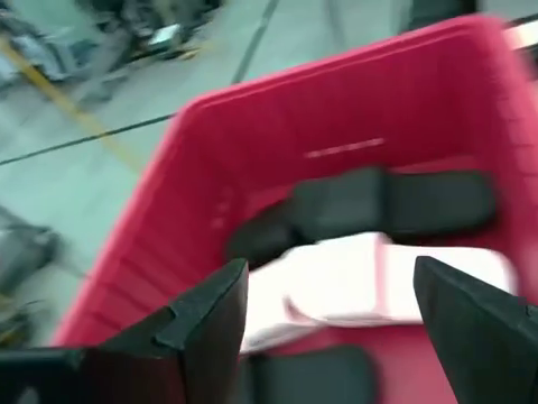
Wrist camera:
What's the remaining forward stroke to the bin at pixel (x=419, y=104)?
The bin at pixel (x=419, y=104): 15.8 inches.
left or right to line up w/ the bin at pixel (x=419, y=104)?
Hmm, right.
